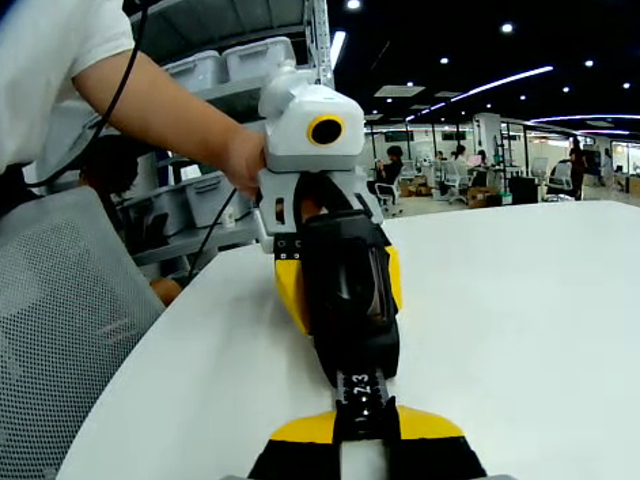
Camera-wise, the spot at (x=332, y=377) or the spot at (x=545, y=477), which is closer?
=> the spot at (x=545, y=477)
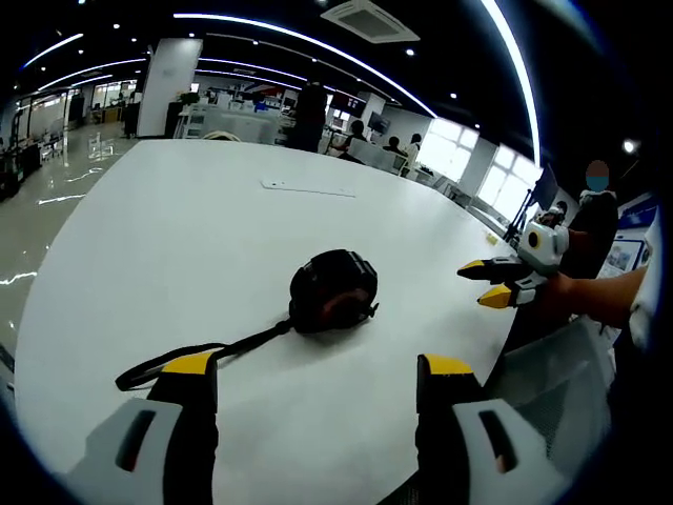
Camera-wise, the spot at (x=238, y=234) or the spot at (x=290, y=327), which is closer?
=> the spot at (x=290, y=327)
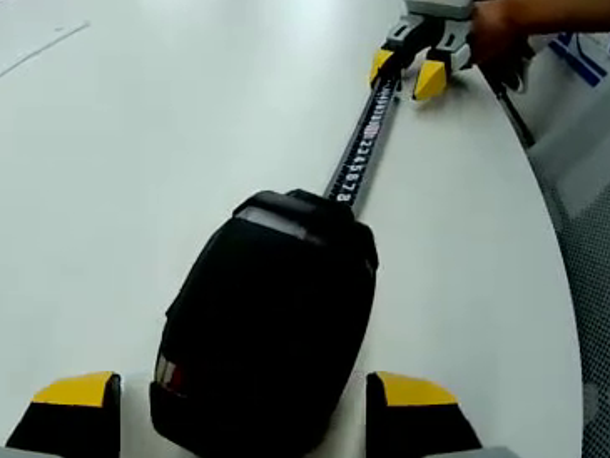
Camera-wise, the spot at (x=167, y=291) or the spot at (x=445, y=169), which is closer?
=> the spot at (x=167, y=291)
